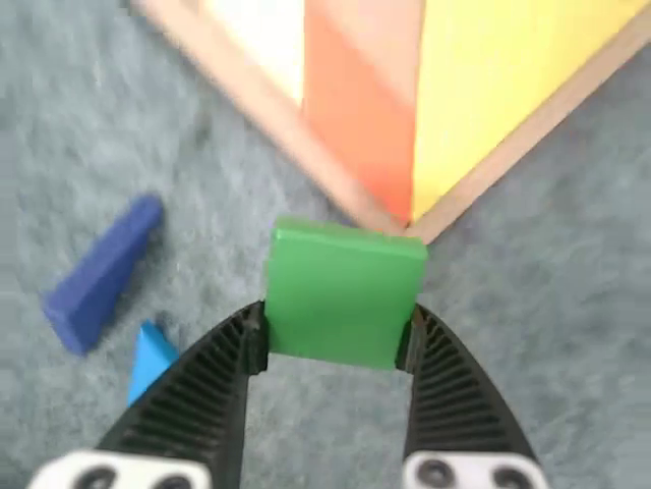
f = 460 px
Edge to edge, how wide is the green square wooden block @ [344, 295]? -> That'd be about 38 mm.
